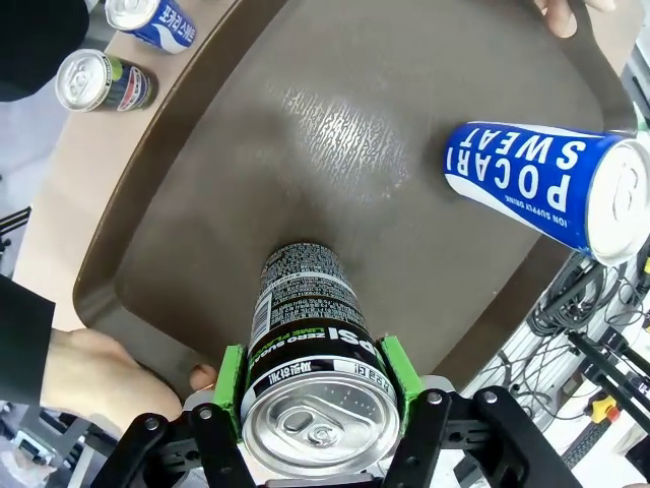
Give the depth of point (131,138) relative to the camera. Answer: Roughly 38.2 centimetres.
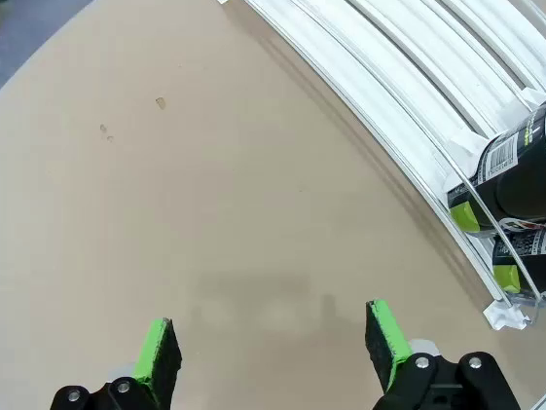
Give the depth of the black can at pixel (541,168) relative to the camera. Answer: Roughly 11.4 centimetres.
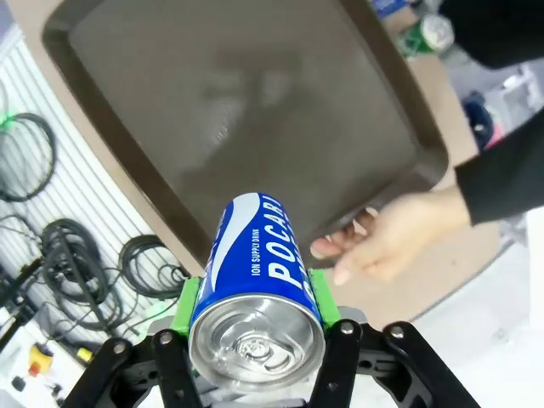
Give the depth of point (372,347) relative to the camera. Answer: Roughly 9.7 centimetres.
